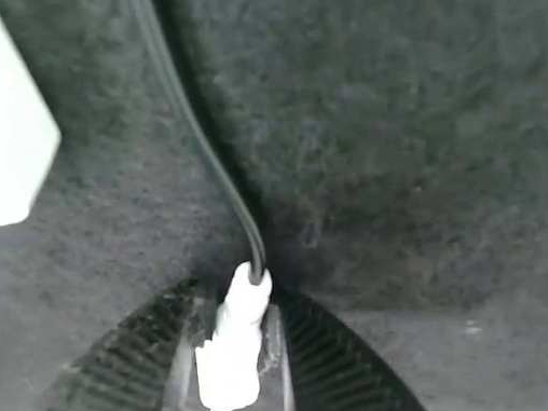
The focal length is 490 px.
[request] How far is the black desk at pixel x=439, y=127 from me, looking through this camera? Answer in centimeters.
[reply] ~7.1 cm.
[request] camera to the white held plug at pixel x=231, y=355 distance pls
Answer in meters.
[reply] ~0.119 m.
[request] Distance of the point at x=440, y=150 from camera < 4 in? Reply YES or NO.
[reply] YES.
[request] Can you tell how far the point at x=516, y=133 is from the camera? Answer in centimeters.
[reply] ~7.1 cm.
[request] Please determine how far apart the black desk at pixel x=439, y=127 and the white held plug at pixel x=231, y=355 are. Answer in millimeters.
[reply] ~75 mm.
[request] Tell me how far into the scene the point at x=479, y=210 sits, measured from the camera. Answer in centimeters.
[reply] ~8.4 cm.
